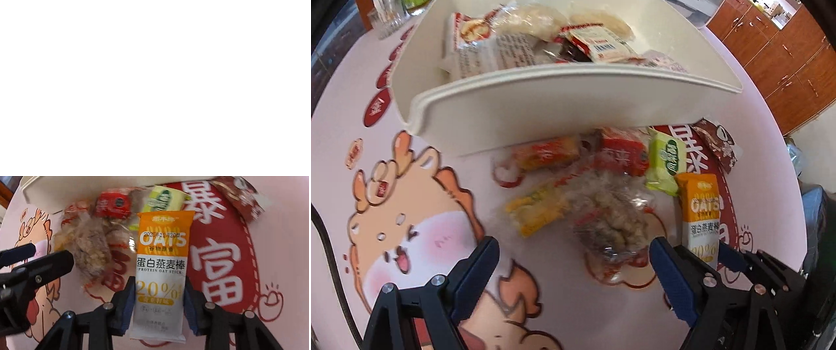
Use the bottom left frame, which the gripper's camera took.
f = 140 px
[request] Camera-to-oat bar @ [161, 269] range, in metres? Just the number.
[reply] 0.103
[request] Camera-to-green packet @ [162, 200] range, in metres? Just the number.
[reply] 0.142
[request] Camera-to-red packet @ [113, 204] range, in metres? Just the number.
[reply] 0.132
